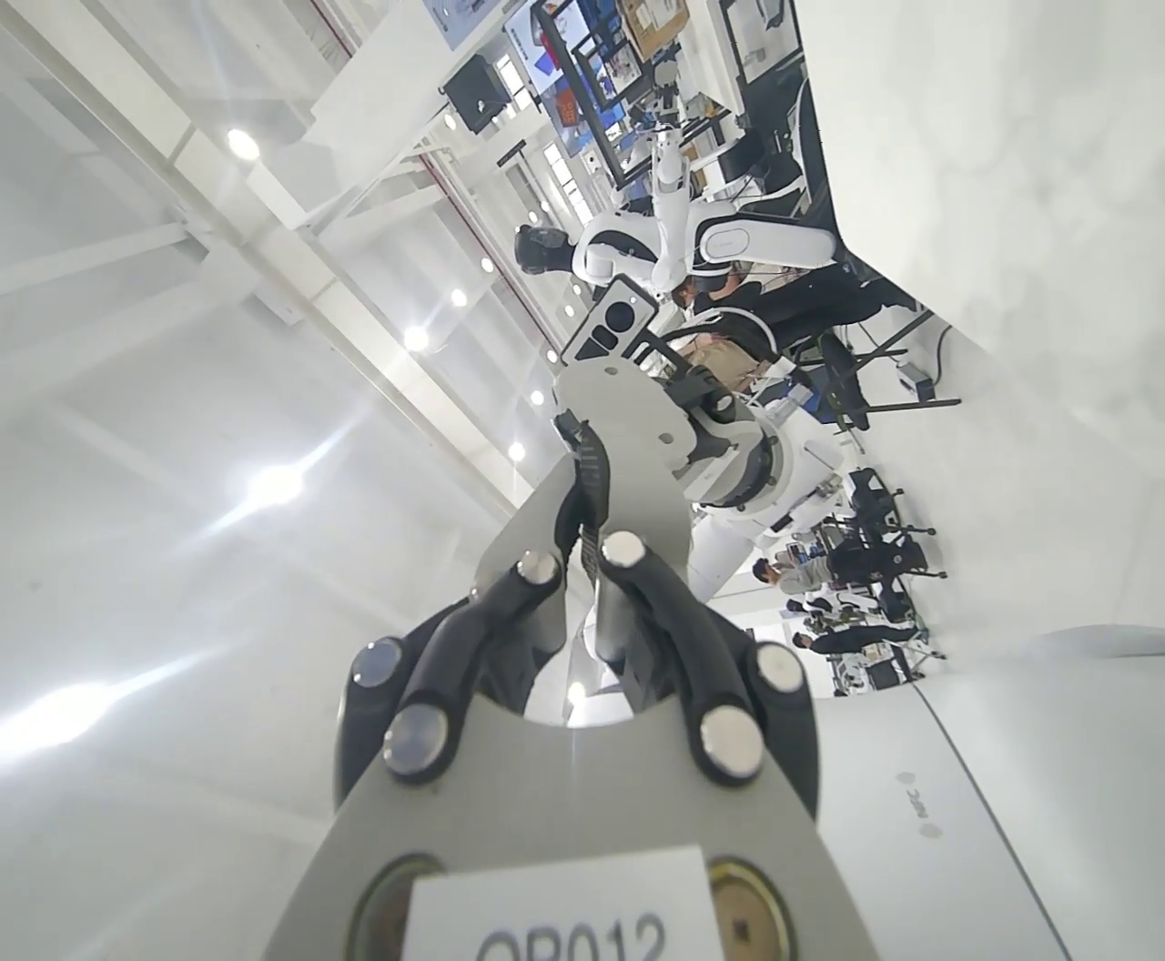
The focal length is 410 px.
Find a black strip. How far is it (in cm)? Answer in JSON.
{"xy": [1041, 899], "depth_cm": 24.7}
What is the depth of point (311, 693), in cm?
373.8
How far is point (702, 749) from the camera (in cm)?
5.7
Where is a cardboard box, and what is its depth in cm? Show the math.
Location: (653, 25)
Opposite edges: (624, 31), (680, 31)
Apparent size = 680 - 624 = 56 px
Actual size ≈ 16.8 cm
Depth = focal length × actual size / apparent size = 410 × 16.8 / 56 = 123.0 cm
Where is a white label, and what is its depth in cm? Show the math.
Location: (624, 905)
Opposite edges: (410, 903), (712, 903)
Apparent size = 712 - 410 = 302 px
Actual size ≈ 3.4 cm
Depth = focal length × actual size / apparent size = 410 × 3.4 / 302 = 4.6 cm
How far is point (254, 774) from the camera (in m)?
3.192
